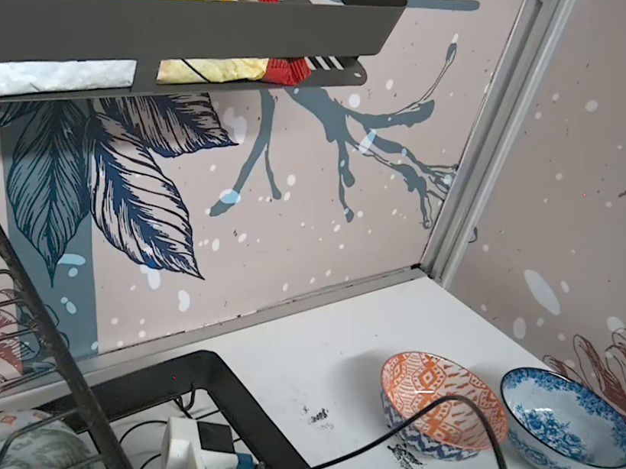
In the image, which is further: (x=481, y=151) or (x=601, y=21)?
(x=481, y=151)

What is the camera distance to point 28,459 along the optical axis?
29.6 cm

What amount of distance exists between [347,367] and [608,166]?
1.274 feet

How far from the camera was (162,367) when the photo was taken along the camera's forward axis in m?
0.462

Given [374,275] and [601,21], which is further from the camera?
[374,275]

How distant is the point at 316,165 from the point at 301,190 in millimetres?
34

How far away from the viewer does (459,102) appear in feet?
2.550

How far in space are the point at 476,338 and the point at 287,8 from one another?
1.792 feet

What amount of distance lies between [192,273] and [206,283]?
29mm

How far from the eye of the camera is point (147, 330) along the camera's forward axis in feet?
1.978

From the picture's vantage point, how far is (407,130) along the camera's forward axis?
0.742 metres

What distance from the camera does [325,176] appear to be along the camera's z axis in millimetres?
687

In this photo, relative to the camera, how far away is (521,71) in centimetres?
77.9

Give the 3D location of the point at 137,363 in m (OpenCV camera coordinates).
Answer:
(-0.196, 0.136, 0.548)

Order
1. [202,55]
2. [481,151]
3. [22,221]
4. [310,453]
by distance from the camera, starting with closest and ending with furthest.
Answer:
[202,55] → [22,221] → [310,453] → [481,151]

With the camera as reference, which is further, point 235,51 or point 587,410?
point 587,410

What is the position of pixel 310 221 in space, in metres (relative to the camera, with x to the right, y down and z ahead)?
(-0.009, -0.016, 0.710)

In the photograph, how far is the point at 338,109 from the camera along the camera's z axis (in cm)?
64.8

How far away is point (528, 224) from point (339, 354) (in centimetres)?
34.0

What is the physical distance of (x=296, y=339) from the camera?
2.138 feet

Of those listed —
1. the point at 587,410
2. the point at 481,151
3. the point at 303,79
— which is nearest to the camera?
the point at 303,79

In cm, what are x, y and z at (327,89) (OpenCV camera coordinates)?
(1.0, -15.5, 62.3)

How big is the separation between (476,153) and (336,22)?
1.700 feet
